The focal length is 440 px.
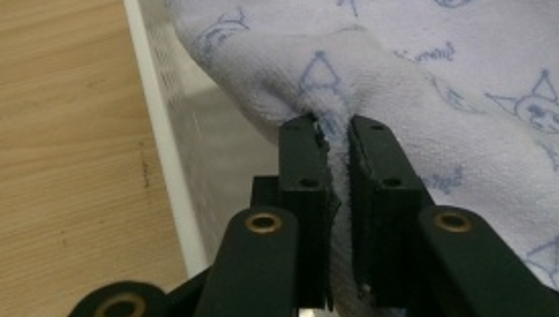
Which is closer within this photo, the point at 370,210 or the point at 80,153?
the point at 370,210

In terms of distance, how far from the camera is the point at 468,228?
6.8 cm

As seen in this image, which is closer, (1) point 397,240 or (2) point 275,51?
(1) point 397,240

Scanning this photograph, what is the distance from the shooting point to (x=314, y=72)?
0.118 m

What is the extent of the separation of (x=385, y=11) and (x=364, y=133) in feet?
0.306

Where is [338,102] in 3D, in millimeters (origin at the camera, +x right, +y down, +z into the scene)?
(15, -15, 114)

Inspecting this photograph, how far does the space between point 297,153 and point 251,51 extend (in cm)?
5.1

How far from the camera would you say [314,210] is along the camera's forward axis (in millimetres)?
78

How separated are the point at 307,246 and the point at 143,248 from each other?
151 millimetres

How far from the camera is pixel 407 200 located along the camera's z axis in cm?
7.7

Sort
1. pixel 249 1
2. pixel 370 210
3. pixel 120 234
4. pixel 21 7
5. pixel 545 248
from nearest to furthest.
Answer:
pixel 370 210, pixel 545 248, pixel 249 1, pixel 120 234, pixel 21 7

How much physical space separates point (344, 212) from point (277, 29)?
7.0cm

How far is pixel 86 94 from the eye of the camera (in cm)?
26.4

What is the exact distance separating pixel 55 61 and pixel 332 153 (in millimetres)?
239

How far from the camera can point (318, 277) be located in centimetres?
8.2

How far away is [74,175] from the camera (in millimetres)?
235

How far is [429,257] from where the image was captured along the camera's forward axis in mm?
67

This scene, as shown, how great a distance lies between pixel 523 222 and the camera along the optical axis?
0.112 metres

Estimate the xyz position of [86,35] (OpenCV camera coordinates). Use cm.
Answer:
(-12.9, -8.2, 29.1)

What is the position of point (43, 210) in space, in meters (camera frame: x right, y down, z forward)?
(-0.119, 0.026, 0.225)

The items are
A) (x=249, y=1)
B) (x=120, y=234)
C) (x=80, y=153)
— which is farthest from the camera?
(x=80, y=153)

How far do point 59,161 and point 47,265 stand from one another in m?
0.058

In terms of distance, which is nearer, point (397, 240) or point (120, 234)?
point (397, 240)
